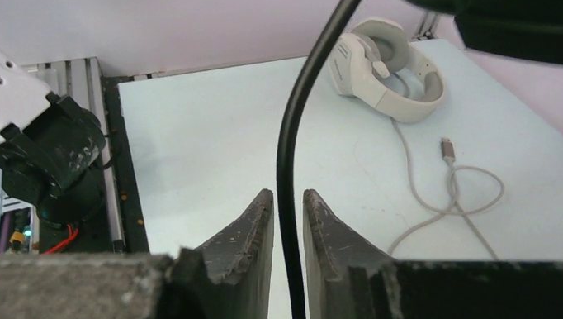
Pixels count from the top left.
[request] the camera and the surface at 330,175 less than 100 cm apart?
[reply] Yes.
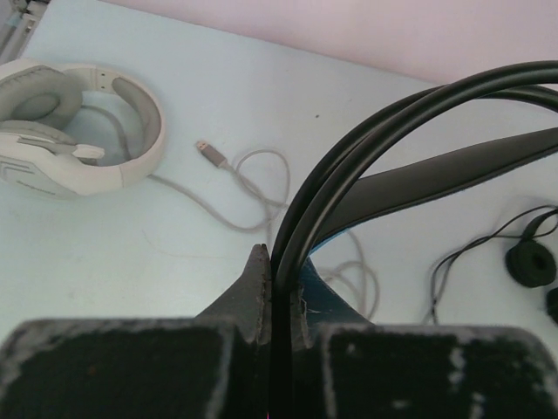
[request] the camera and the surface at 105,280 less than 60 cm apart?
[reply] Yes.
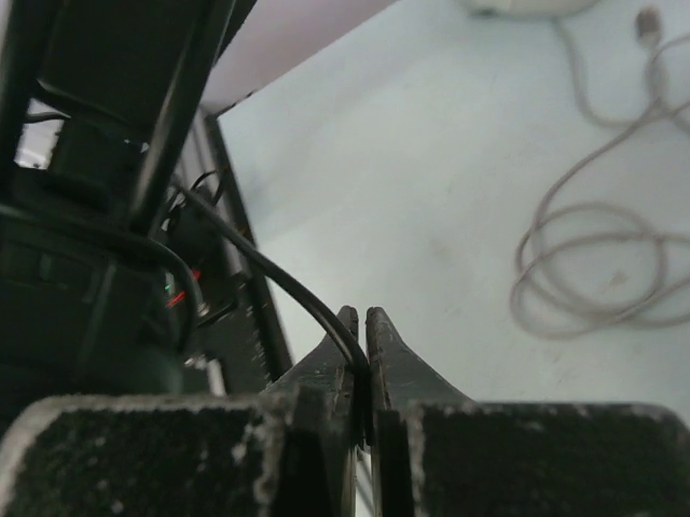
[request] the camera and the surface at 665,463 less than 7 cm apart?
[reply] Yes.
